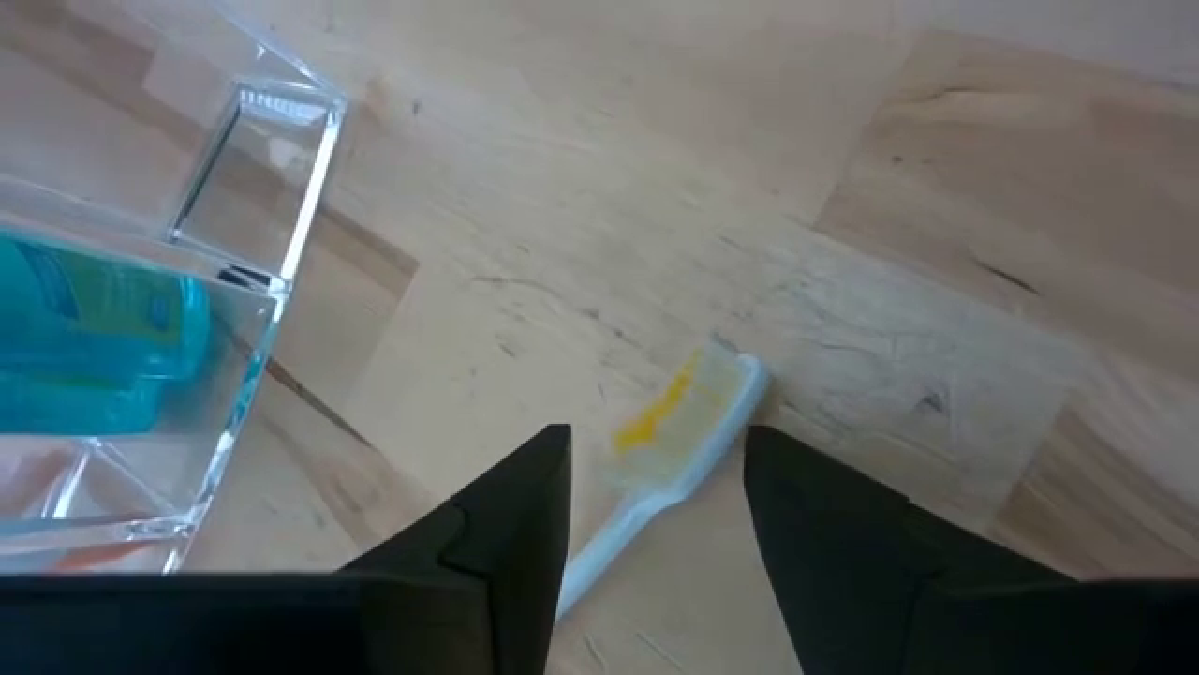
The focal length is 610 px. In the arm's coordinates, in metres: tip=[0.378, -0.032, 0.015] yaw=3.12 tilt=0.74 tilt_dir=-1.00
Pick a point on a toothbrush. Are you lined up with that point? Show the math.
Toothbrush: at (667, 467)
Where the gripper would land if lowered straight down: (676, 451)
Offset right in the picture ~ -0.002 m
Offset up in the picture ~ -0.003 m
Picture right, in the arm's axes = (cos(yaw), sin(yaw)) = (cos(3.12), sin(3.12)) = (-1.000, 0.022)
Picture up, in the arm's axes = (-sin(yaw), cos(yaw)) = (-0.022, -1.000)
Move = offset right * picture right + offset up * picture up = -0.002 * (-1.000, 0.022) + (-0.003) * (-0.022, -1.000) = (0.002, 0.003) m
New position = tip + move = (0.378, -0.032) + (0.002, 0.003) = (0.380, -0.029) m
Distance to move = sqrt(0.002**2 + 0.003**2) = 0.004 m
Lined up (within 0.02 m)? 0.004 < 0.02, so yes
